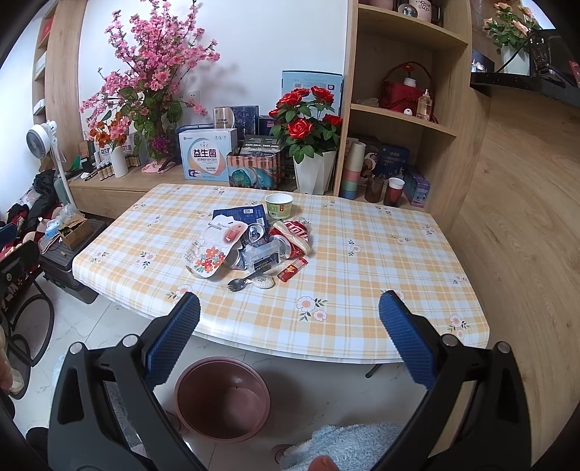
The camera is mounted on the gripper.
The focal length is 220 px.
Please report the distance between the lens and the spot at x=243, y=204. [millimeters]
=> 752 millimeters
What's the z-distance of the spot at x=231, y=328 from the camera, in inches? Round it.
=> 15 inches
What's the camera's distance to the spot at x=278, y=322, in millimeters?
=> 404 millimeters
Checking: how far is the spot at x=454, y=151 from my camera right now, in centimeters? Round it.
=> 62 centimeters
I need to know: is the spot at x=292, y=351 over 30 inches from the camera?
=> Nope
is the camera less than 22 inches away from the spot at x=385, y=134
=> Nope
